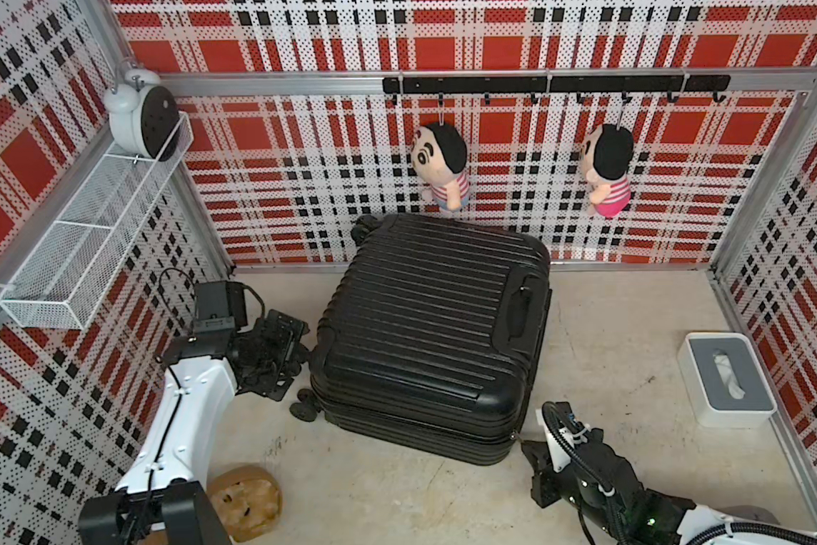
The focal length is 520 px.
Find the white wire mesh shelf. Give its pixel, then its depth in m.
(68, 276), 0.705 m
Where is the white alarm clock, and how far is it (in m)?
(144, 114), 0.795 m
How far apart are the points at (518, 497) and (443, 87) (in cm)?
71.1
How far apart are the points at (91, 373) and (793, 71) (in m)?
1.277
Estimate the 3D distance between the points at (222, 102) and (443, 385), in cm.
66.7
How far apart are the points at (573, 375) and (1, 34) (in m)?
1.021
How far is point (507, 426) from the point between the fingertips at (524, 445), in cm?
4.3
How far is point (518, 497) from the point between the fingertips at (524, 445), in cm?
11.5
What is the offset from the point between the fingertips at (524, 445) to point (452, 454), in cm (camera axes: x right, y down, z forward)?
-11.5, 3.3, 6.7
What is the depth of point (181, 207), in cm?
108.8
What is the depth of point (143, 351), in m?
0.961
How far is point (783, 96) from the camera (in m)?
0.962
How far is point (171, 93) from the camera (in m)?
0.871
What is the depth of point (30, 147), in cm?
71.7
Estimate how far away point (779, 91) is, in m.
0.951
